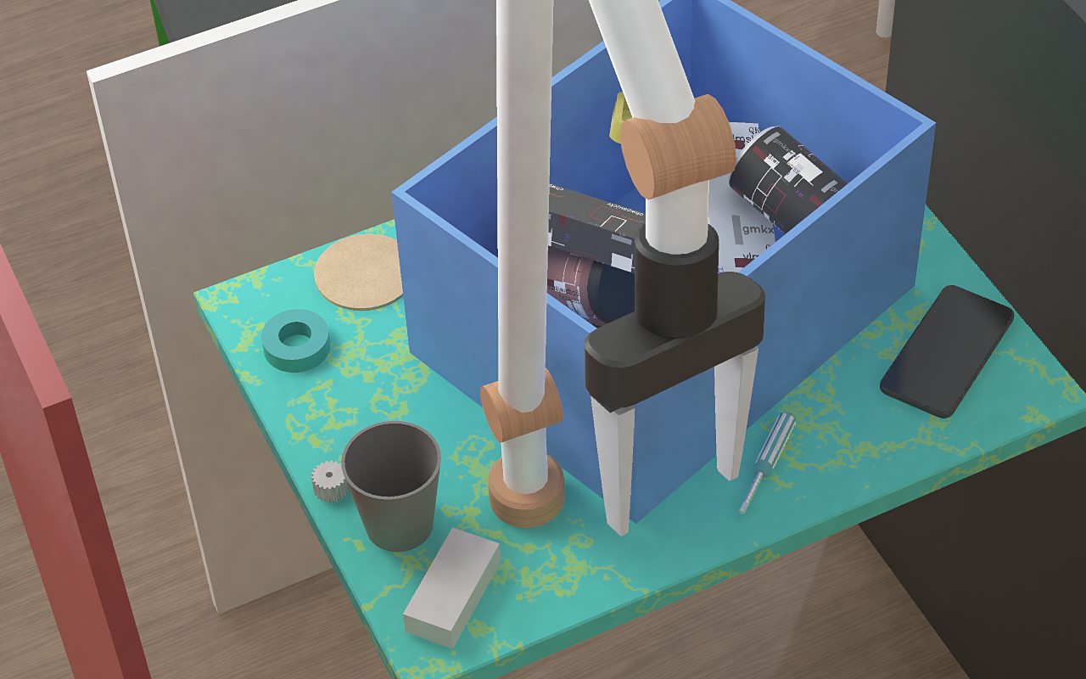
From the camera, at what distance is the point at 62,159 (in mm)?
3683

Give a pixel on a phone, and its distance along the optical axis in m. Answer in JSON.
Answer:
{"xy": [947, 351], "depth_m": 2.241}

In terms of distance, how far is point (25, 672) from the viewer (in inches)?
120.29

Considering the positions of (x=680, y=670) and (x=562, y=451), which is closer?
(x=562, y=451)

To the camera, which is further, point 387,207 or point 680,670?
point 680,670

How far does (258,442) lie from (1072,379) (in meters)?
1.092

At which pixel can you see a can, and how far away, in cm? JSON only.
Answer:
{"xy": [782, 178], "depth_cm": 217.8}

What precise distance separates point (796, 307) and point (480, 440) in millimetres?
320

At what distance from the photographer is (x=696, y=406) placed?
2.092m

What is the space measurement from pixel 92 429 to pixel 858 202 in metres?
1.540

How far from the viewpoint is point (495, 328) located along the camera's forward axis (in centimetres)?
211.2

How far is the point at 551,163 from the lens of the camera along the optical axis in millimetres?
2264

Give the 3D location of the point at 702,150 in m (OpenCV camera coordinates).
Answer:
(0.099, -0.118, 1.469)

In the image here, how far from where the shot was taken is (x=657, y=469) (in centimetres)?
210.2

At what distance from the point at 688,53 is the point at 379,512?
1.952 feet

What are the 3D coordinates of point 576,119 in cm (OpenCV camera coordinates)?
(3.2, -21.1, 225.4)

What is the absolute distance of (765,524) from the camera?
2124mm

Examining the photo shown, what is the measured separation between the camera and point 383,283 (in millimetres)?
2328

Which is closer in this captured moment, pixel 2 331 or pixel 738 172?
pixel 2 331
